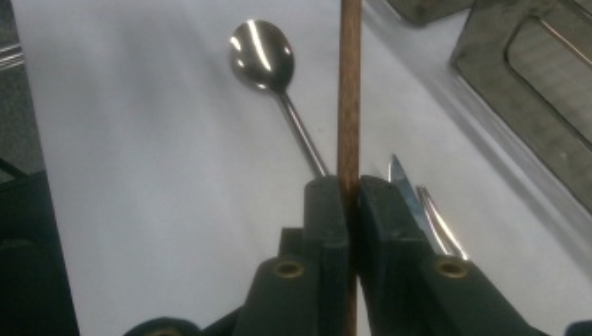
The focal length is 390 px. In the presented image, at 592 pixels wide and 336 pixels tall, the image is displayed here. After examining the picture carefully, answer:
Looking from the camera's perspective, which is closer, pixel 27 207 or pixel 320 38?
pixel 320 38

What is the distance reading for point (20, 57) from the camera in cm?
111.1

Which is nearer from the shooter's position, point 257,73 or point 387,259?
point 387,259

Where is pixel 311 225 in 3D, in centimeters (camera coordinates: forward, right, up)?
(7.7, 0.3, -1.2)

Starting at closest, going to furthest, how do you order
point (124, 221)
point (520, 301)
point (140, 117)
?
point (520, 301) → point (124, 221) → point (140, 117)

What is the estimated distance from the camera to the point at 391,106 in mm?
226

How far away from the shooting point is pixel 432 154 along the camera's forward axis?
209 mm

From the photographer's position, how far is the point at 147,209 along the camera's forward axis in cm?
19.5

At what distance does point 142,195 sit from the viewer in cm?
19.8

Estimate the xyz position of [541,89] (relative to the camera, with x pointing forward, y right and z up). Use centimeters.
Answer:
(18.5, 12.2, 3.9)

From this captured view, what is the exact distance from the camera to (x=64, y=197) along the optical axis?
0.652ft

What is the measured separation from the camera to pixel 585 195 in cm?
18.5

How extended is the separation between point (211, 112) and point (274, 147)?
4.4 cm

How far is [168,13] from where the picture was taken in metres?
0.265

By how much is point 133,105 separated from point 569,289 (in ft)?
0.811

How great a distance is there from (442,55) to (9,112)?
1.137m

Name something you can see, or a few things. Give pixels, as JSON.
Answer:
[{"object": "stick", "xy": [349, 75]}]
